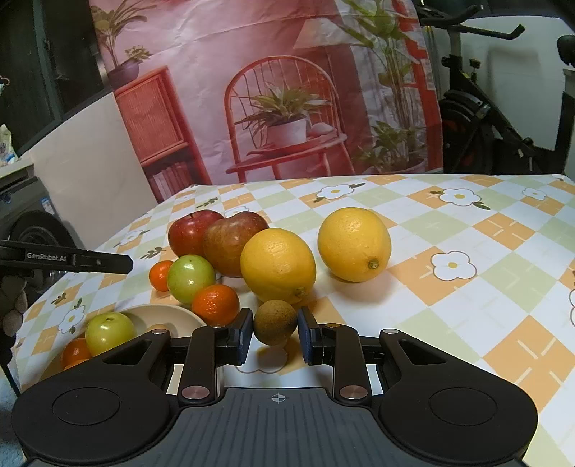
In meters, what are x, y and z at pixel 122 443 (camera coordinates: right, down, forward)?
(-0.029, 0.036, 0.034)

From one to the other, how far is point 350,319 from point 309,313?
0.062m

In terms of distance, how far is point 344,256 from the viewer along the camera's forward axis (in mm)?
182

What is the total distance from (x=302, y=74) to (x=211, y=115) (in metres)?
0.349

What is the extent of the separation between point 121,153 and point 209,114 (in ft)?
1.787

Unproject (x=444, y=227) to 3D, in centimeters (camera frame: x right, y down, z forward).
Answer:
(17.0, -2.4, 23.2)

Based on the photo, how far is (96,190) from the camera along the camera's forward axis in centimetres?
107.7

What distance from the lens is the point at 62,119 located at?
938 millimetres

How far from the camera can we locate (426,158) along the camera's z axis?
1.021 metres

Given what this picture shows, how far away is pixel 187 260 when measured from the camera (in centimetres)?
23.2

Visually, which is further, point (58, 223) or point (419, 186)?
point (58, 223)

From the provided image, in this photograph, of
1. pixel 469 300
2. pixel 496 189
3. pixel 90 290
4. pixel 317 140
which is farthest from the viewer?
pixel 317 140

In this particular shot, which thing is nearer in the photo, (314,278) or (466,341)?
(466,341)

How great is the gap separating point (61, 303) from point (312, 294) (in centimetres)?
41.2

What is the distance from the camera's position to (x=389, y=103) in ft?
2.910

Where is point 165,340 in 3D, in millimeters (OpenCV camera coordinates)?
(-39, 32, 86)

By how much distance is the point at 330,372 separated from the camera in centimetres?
14.9

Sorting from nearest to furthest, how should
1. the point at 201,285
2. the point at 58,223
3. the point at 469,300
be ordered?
the point at 469,300, the point at 201,285, the point at 58,223

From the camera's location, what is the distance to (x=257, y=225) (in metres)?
0.238

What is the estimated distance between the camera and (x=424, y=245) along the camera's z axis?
22.1cm

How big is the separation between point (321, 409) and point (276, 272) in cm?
13.3

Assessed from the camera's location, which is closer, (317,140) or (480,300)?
(480,300)

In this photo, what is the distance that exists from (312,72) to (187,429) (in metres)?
1.015
